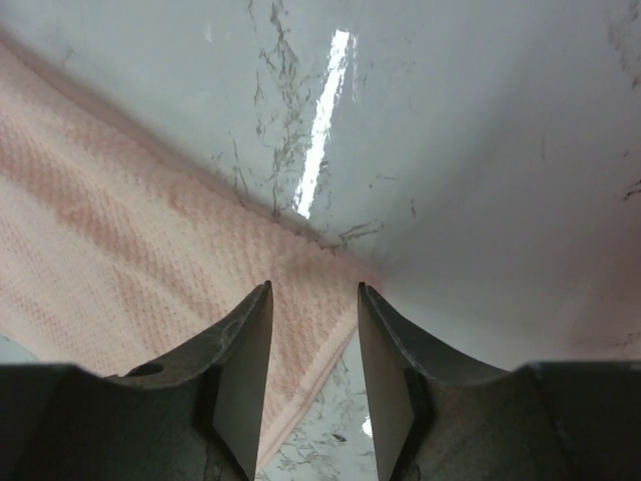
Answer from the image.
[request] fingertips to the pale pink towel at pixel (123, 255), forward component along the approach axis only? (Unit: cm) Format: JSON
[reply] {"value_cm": 4.5}
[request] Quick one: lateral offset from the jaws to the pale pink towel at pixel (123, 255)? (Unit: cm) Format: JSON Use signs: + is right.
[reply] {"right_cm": -9.8}
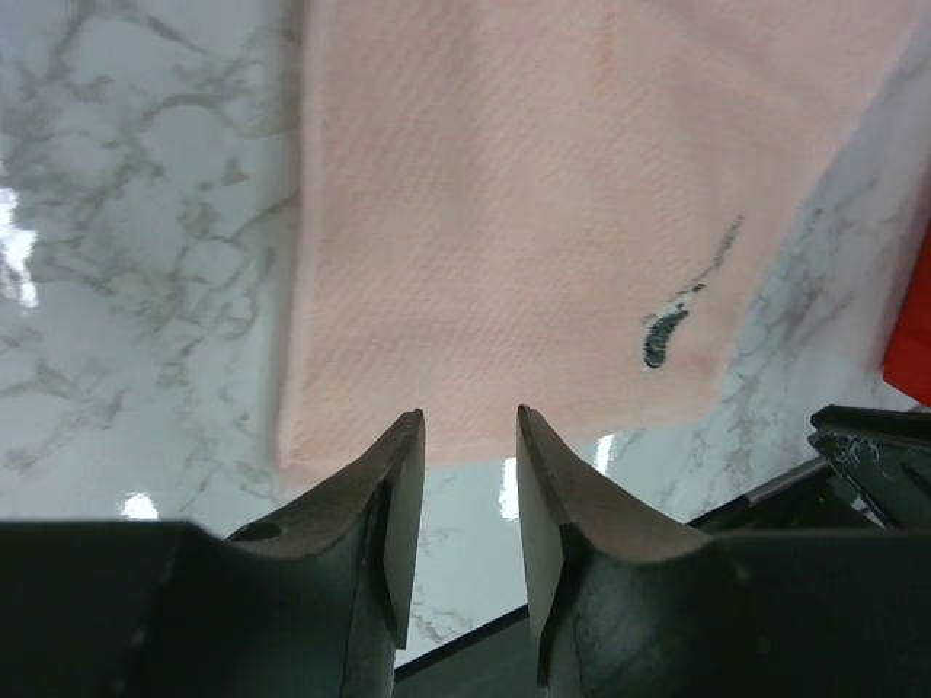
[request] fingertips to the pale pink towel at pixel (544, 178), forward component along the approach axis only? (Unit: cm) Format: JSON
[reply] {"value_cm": 10.6}
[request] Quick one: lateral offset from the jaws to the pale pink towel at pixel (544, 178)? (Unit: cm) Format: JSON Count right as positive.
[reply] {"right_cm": 2.8}
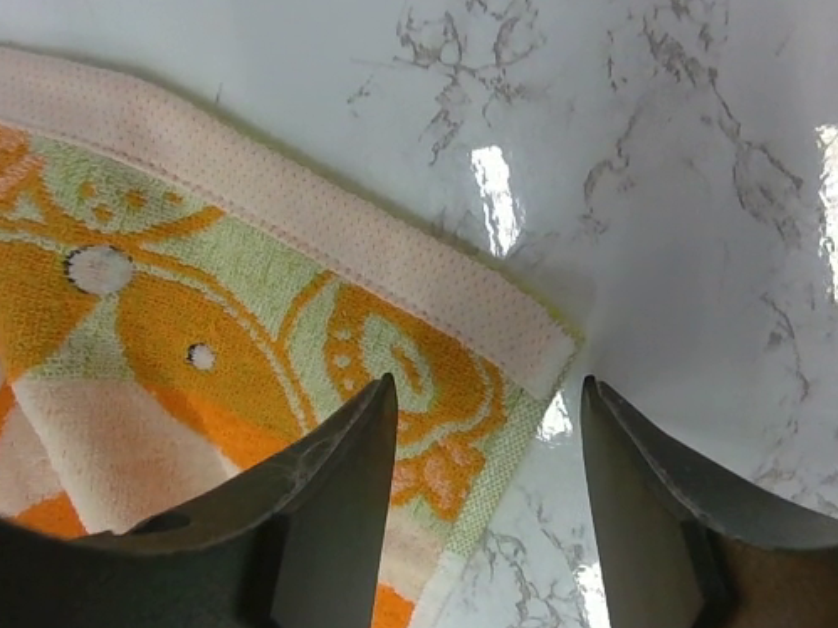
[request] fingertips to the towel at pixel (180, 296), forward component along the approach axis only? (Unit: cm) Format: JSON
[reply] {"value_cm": 3.4}
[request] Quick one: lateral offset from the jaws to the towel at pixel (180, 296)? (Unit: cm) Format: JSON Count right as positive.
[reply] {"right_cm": -8.2}
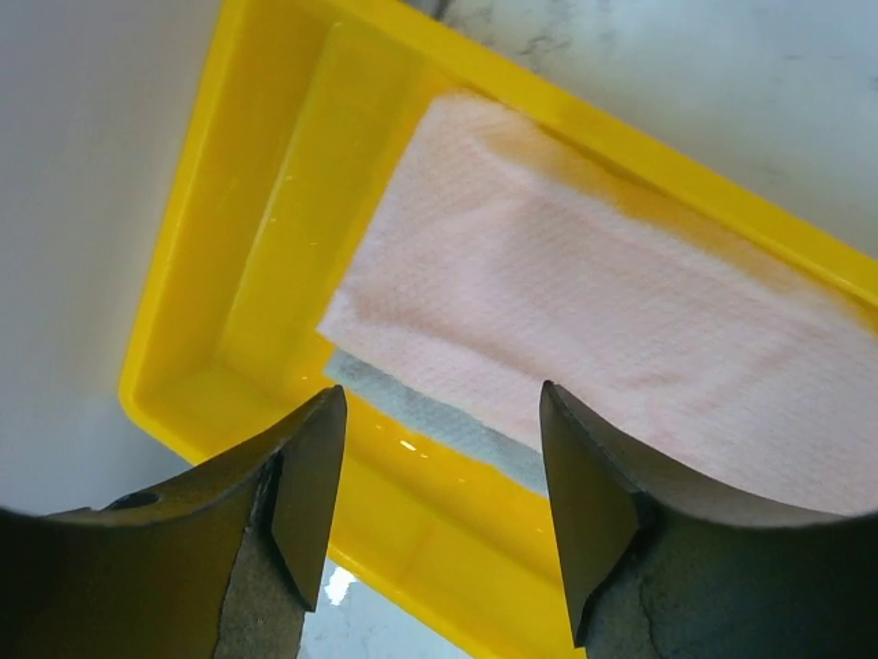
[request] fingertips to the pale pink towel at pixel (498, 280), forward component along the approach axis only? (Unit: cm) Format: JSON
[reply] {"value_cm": 9.0}
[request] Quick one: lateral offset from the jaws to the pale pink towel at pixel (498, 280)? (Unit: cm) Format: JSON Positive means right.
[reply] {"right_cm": 2.5}
